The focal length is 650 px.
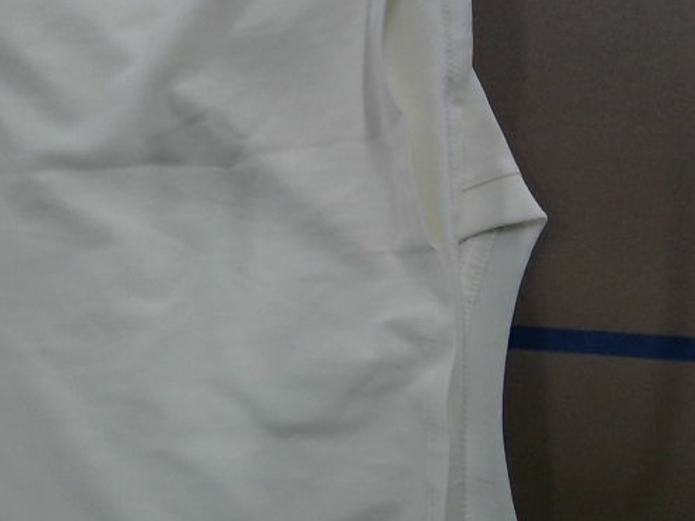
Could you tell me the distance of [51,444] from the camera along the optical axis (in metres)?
0.318

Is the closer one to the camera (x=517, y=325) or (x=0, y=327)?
(x=517, y=325)

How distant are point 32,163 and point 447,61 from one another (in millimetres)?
205

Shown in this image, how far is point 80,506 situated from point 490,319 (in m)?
0.211

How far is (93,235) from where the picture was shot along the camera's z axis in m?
0.311

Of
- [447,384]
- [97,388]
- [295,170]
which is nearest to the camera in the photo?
[447,384]

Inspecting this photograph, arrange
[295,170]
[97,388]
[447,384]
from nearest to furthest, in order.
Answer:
[447,384], [295,170], [97,388]

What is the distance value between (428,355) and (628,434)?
0.086 meters

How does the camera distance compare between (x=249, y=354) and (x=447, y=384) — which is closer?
(x=447, y=384)

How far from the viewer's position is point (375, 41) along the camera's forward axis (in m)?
0.282

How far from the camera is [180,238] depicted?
302 millimetres

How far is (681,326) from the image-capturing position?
25.9cm

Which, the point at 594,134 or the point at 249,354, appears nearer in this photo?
the point at 594,134

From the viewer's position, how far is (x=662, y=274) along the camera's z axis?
261 millimetres

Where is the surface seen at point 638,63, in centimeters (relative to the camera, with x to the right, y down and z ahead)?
(12.0, -8.1, 26.2)

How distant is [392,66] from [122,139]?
132mm

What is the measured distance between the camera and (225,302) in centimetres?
29.7

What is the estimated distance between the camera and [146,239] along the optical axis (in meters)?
0.305

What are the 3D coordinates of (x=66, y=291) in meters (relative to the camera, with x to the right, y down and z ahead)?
(-0.134, 0.015, 0.314)

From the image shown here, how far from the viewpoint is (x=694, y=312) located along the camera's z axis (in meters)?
0.258

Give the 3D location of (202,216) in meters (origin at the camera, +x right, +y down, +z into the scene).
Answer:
(-0.066, -0.020, 0.299)

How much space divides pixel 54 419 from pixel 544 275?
0.780 feet

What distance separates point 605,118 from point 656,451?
0.137 meters
